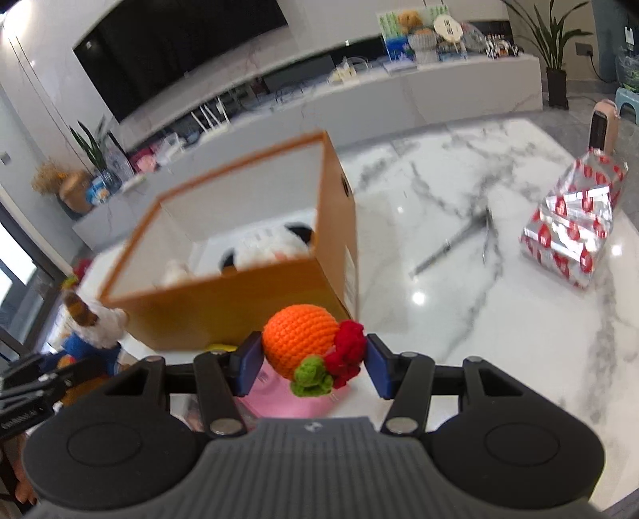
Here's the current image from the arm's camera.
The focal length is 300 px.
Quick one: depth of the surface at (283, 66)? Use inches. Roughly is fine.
53 in
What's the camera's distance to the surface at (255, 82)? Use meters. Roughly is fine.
1.41 m
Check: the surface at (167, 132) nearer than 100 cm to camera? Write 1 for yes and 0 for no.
0
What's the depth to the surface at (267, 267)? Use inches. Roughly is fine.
9 in
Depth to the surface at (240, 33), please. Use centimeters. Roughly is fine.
110 cm
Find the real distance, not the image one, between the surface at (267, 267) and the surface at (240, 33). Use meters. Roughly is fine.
1.54 m
